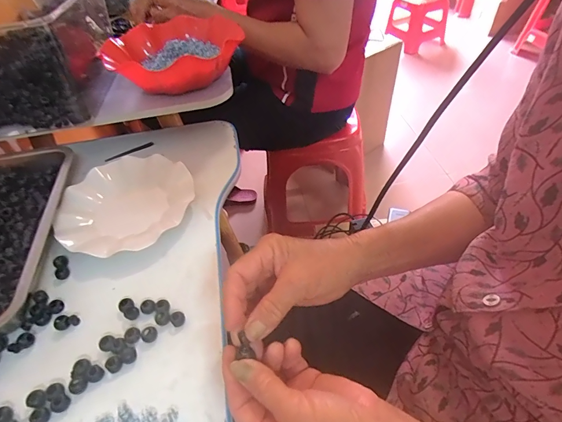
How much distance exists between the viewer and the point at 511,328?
10.76 inches

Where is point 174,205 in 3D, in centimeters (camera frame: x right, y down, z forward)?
(-14.6, -0.8, 47.4)

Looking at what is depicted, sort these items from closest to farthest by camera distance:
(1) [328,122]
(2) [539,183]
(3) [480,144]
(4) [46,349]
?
(2) [539,183]
(4) [46,349]
(1) [328,122]
(3) [480,144]

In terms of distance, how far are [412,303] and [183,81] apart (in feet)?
1.45

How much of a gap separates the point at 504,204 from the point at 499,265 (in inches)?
2.58

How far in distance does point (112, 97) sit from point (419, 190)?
125.4 cm

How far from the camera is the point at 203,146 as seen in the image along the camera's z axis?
57.3 centimetres

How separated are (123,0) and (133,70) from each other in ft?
1.59

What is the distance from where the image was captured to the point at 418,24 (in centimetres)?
220.1

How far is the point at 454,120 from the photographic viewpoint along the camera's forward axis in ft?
7.35

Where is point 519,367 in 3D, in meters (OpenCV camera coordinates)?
(0.179, 0.117, 0.256)

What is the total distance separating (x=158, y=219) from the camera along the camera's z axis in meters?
0.47

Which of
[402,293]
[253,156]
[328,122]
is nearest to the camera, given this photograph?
[402,293]

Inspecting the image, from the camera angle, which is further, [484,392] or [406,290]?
[406,290]

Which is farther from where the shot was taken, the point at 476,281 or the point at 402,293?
the point at 402,293

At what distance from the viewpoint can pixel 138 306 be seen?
38.6 cm

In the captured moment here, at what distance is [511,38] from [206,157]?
8.183ft

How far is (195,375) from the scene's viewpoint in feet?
1.08

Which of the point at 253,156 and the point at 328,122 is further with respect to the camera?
the point at 253,156

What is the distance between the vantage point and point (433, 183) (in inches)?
58.31

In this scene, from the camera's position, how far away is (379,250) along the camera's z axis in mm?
326

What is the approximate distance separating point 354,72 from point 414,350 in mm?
665

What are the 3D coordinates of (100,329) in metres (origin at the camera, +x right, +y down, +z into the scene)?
(-0.193, 0.127, 0.370)
